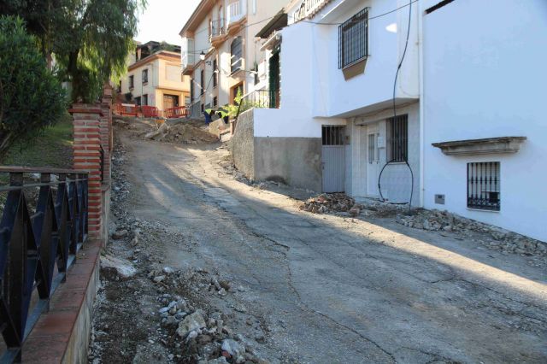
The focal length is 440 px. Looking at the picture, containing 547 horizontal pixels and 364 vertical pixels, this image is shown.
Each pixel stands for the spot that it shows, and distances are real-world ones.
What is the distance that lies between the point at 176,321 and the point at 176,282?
1.02 meters

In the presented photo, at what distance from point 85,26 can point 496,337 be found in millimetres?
10971

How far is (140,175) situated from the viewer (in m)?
12.4

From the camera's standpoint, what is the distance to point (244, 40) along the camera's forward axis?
862 inches

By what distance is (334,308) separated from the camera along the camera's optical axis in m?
4.76

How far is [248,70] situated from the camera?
21500 mm

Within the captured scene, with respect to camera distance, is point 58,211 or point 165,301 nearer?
point 58,211

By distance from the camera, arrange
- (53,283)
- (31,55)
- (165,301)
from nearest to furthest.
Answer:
(53,283), (165,301), (31,55)

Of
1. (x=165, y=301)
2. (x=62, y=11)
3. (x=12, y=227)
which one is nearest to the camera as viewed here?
(x=12, y=227)

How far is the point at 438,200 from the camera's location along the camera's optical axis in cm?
972

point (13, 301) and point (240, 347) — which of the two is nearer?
point (13, 301)

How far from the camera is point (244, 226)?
26.7 ft

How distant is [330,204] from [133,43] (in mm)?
7320

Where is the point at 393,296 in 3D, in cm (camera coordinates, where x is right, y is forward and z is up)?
(141, 518, -134)

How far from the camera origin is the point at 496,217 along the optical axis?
8219 mm

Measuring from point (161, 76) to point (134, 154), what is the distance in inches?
986

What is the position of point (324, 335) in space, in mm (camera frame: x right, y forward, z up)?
(476, 4141, -1436)

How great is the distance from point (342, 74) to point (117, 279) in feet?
31.9

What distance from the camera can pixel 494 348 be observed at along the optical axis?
4039mm

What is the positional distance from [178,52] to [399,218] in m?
36.9

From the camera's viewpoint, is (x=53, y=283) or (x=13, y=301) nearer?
(x=13, y=301)

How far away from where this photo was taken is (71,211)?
12.5 ft

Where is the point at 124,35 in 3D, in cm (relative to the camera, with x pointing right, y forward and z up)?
(-401, 1191, 394)
